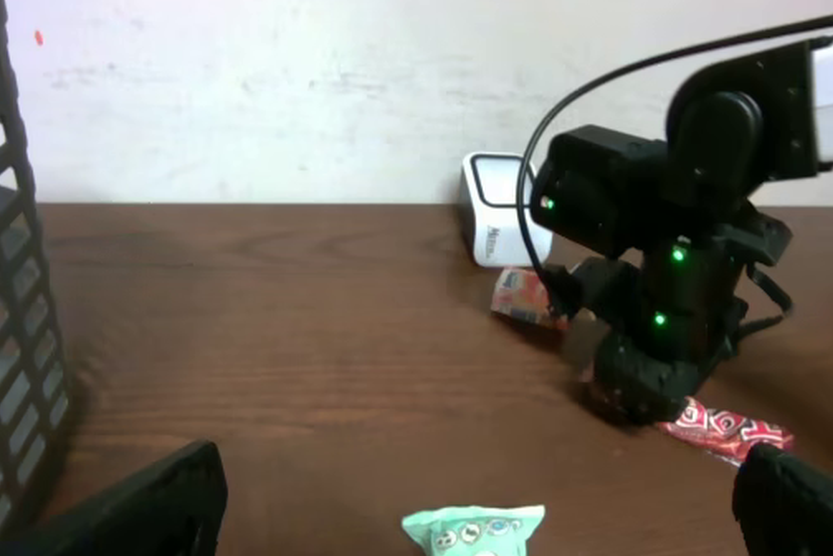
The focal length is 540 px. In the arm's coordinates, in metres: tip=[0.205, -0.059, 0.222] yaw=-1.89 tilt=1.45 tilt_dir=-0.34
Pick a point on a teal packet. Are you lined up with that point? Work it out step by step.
Teal packet: pixel (470, 538)
Going straight down, the gripper lands: below the image
Gap right in the image ≈ 0.029 m
Gap up in the image ≈ 0.113 m
Image right, in the arm's axes = (cos(yaw), sin(yaw)) = (cos(-1.89), sin(-1.89)) = (-0.314, -0.949)
Image up, in the arm's axes = (-sin(yaw), cos(yaw)) = (0.949, -0.314)
Move = gap right × image right + gap up × image up = 0.029 × (-0.314, -0.949) + 0.113 × (0.949, -0.314) = (0.098, -0.063) m
Target = tip + move = (0.205, -0.059) + (0.098, -0.063) = (0.303, -0.122) m
Distance to move = √(0.098² + (-0.063)²) = 0.117 m
Lined up (within 0.02 m)? 0.117 ≥ 0.02, so no
